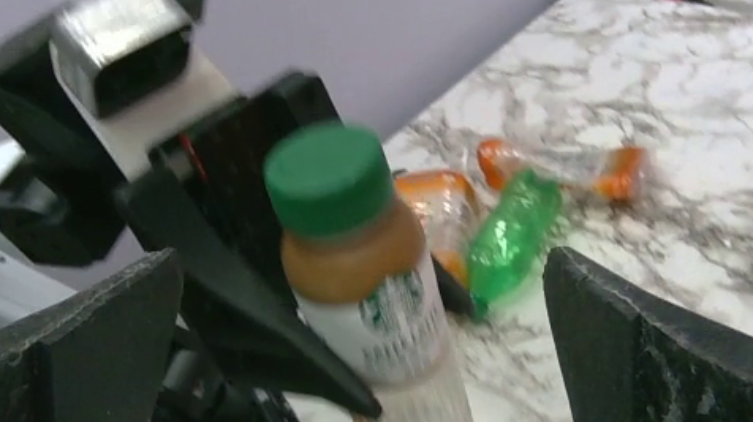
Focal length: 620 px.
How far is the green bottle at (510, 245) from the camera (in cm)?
63.9
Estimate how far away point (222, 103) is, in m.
0.259
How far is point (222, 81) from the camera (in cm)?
26.7
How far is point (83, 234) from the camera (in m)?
0.334
